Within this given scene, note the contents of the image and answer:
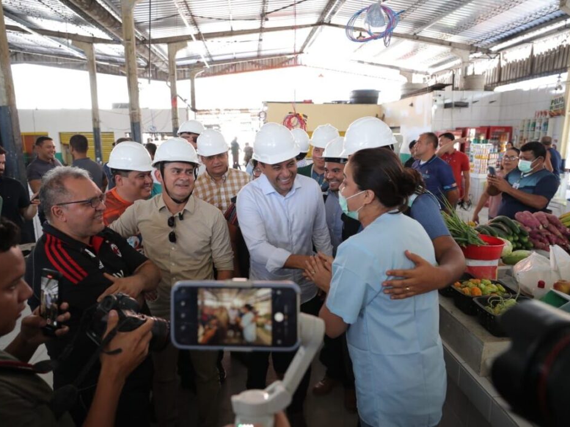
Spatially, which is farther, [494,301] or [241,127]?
[241,127]

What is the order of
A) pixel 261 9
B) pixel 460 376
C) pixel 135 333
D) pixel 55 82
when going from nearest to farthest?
pixel 135 333, pixel 460 376, pixel 261 9, pixel 55 82

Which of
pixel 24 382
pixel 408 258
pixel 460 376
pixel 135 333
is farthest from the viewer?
pixel 460 376

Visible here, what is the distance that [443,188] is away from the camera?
420 cm

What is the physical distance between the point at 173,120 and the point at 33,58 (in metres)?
6.98

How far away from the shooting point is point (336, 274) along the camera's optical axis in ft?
4.40

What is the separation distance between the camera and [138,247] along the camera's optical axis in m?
2.48

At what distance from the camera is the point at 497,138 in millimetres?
10182

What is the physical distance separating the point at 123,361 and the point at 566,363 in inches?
41.9

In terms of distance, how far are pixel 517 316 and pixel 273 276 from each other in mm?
1889

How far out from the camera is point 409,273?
1282 mm

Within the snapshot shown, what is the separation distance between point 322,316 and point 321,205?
121cm

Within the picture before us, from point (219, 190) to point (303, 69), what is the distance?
16.7 meters

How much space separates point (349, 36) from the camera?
627cm

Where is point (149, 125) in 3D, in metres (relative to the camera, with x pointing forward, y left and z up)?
(14.33, 5.27, 3.44)

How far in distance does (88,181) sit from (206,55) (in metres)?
15.1

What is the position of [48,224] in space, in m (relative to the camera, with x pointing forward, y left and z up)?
(1.52, 0.98, -0.05)

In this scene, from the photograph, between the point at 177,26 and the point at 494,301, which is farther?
the point at 177,26

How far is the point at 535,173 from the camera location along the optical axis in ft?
11.5

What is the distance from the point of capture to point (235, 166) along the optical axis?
15835 millimetres

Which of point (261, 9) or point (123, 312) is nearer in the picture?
point (123, 312)

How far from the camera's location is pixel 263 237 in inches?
89.7

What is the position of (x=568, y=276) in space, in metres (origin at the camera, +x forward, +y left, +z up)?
(2.01, -1.54, -0.34)
